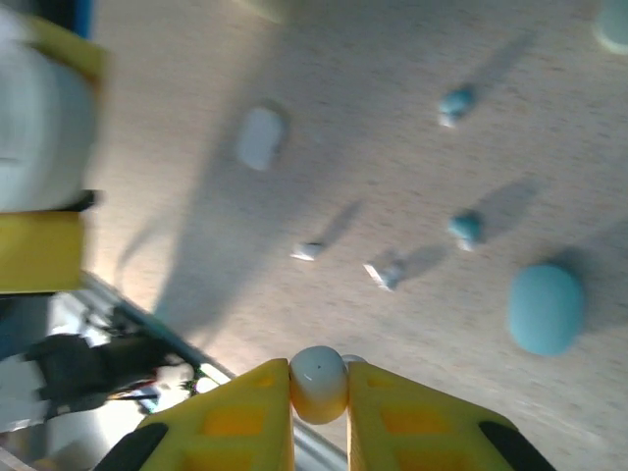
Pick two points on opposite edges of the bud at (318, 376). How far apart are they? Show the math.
True span ~ 1.7 cm
Edges: (318, 345), (320, 424)
Span in pixels = sqrt((320 - 318)**2 + (424 - 345)**2) = 79 px
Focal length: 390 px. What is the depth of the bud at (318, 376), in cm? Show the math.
Depth = focal length * true span / span in pixels = 390 * 1.7 / 79 = 8.4 cm
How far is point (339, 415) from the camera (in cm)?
8.5
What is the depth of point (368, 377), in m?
0.080
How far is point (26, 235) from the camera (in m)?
0.100
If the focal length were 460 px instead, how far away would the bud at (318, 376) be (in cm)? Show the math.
Depth = focal length * true span / span in pixels = 460 * 1.7 / 79 = 9.9 cm
